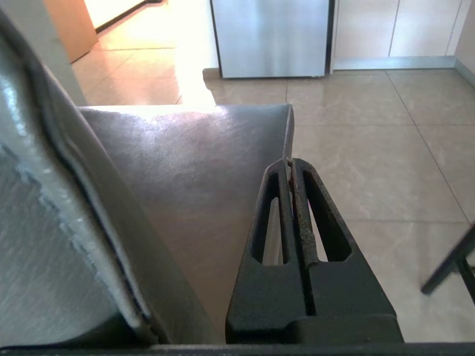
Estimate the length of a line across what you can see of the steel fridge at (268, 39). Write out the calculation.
Actual size ≈ 63.7 cm
Opposite edges: (215, 39), (329, 39)
Size in pixels = 329 - 215 = 114 px
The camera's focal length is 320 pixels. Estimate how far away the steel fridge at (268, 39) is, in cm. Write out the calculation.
Depth = focal length · actual size / size in pixels = 320 · 63.7 / 114 = 178.8 cm
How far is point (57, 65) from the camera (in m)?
0.758
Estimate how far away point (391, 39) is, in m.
1.828
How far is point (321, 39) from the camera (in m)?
1.758
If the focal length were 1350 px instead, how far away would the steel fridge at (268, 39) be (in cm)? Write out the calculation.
Depth = focal length · actual size / size in pixels = 1350 · 63.7 / 114 = 754.3 cm
